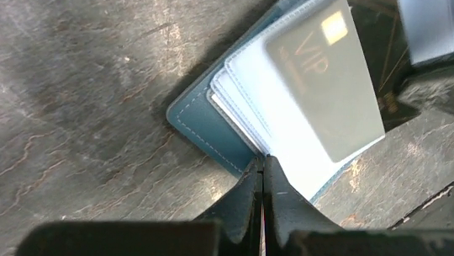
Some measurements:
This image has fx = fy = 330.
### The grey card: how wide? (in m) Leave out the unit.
0.034

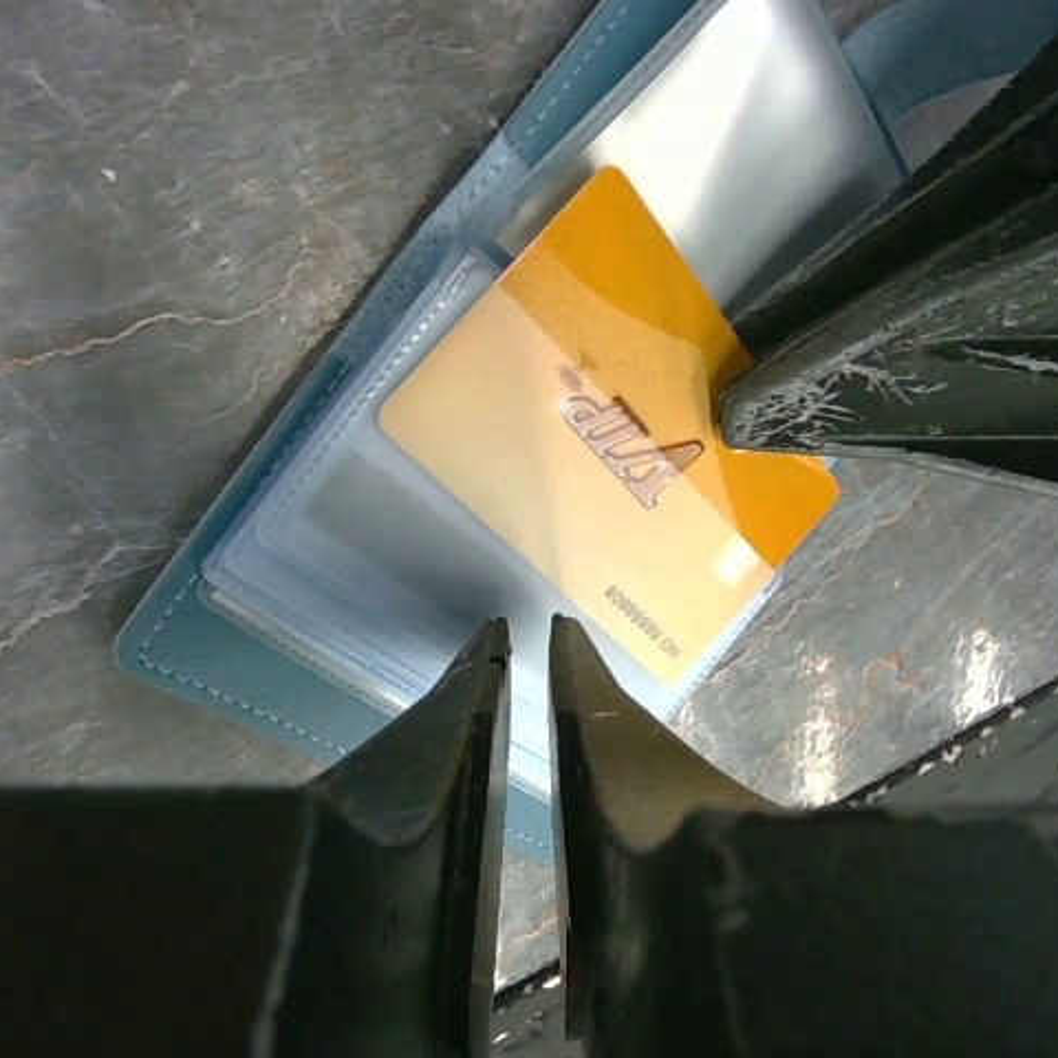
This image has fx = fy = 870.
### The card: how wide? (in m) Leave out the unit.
0.054

